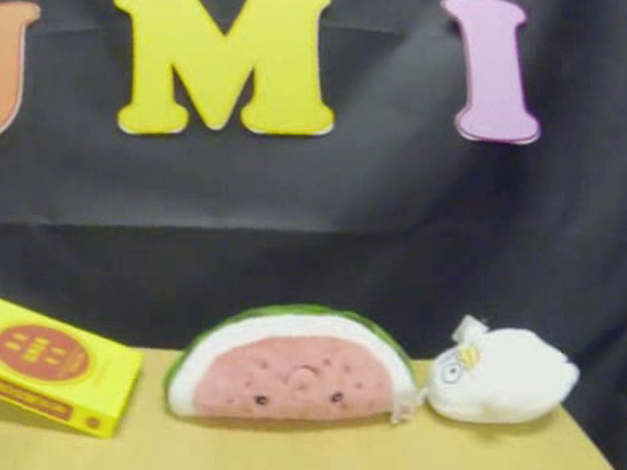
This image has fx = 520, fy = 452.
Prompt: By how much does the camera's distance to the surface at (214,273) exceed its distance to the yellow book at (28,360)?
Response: 13.3 inches

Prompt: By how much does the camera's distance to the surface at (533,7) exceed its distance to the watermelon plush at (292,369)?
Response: 9.7 inches

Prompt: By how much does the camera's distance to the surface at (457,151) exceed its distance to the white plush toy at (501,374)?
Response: 11.0 inches

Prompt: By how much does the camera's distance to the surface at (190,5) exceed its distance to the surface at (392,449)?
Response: 8.6 inches

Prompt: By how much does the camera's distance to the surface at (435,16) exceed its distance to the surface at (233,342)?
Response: 9.2 inches

